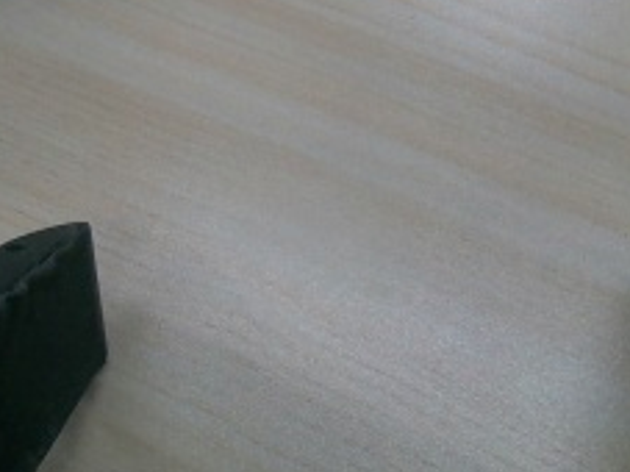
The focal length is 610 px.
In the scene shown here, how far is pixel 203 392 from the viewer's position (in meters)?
0.096

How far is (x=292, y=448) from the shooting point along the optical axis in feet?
0.302

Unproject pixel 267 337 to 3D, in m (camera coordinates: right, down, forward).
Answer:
(-0.008, 0.016, 0.099)

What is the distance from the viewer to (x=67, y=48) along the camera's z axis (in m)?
0.125

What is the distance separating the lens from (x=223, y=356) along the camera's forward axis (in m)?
0.098

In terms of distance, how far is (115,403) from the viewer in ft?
0.313

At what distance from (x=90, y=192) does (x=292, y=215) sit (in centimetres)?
3.7

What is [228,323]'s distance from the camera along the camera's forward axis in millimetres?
100

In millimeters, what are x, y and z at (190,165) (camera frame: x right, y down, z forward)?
(-23, -13, 112)

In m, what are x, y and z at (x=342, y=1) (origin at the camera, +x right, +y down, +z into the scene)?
(0.006, -0.051, 0.127)

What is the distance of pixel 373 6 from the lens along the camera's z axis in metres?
0.126

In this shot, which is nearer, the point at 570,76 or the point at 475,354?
the point at 475,354

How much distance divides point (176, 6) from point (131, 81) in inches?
0.83

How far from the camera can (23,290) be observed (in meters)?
0.068

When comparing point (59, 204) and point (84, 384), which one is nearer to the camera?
point (84, 384)

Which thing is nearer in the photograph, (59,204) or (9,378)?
(9,378)

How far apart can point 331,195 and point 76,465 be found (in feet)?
0.192

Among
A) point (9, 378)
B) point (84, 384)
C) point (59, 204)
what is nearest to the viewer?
point (9, 378)

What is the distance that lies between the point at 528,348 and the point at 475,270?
15mm

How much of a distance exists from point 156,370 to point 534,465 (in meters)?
0.059

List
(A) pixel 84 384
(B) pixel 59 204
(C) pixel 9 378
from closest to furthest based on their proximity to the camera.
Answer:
(C) pixel 9 378 < (A) pixel 84 384 < (B) pixel 59 204

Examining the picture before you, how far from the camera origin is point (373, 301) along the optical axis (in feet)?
0.330
